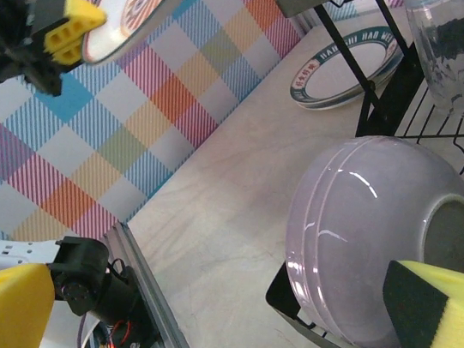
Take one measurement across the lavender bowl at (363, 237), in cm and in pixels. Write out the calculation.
Real span ≈ 13.7 cm
Edge pixels: (302, 307), (450, 165)
Span in the image = √((450 − 302)² + (307 − 165)²) = 205 px
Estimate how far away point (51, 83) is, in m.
0.346
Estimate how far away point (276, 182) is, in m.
0.531
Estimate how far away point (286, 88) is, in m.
0.746
